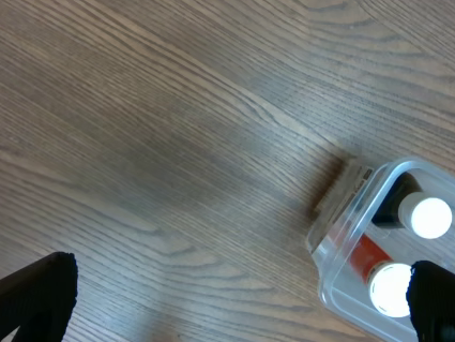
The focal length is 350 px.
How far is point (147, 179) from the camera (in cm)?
33.8
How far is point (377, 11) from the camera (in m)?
0.34
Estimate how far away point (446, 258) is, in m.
0.37
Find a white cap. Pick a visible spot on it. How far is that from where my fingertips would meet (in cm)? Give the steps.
Where the fingertips would meet: pixel (238, 273), depth ≈ 9.5 cm
White cap: pixel (424, 209), depth ≈ 24.3 cm
Forward = object depth - fingertip depth = 24.3 - 9.5 = 14.8 cm
Right of the fingertips ≈ 12.9 cm
Down from the fingertips ≈ 0.8 cm
Total distance = sqrt(forward^2 + right^2 + down^2) = sqrt(14.8^2 + 12.9^2 + 0.8^2) = 19.6 cm
